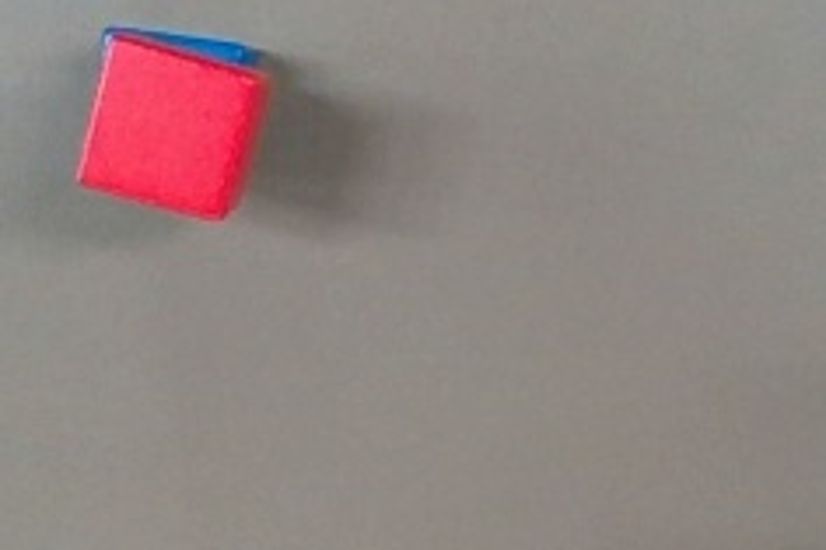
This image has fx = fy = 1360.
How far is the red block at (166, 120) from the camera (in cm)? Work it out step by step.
True span ≈ 5.7 cm
Opposite edges: (93, 106), (258, 139)
Span in the image = √((258 − 93)² + (139 − 106)²) = 168 px
Distance = focal length × true span / span in the image = 1360 × 5.7 / 168 = 46.1 cm
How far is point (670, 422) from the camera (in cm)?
55.5
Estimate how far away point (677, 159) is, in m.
0.53
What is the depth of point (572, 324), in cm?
54.7
